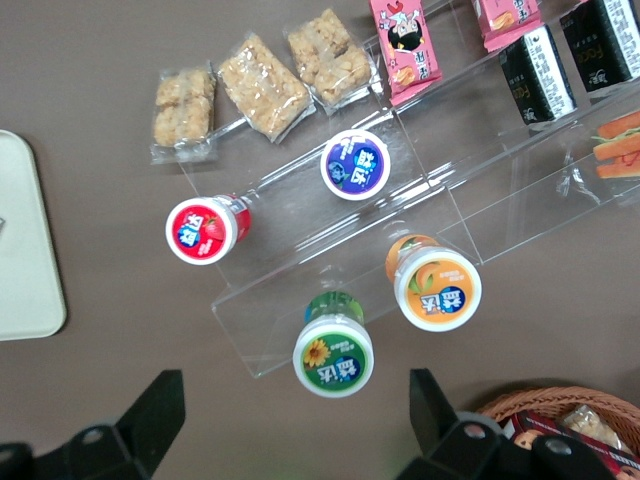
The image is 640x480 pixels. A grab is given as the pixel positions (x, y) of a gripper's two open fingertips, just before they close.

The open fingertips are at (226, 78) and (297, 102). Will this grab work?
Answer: No

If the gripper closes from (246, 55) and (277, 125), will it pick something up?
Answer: No

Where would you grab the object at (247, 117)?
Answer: [[250, 131], [283, 57]]

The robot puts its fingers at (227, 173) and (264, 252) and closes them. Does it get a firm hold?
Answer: No

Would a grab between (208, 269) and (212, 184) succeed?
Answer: Yes

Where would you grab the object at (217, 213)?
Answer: [[194, 187], [228, 266]]

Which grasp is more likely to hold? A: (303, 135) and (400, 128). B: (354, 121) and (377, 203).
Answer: B

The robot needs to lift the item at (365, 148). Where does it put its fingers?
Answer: [[329, 127], [376, 204]]

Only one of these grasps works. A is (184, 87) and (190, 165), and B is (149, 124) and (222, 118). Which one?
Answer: B

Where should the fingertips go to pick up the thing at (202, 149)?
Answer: [[148, 118], [222, 111]]

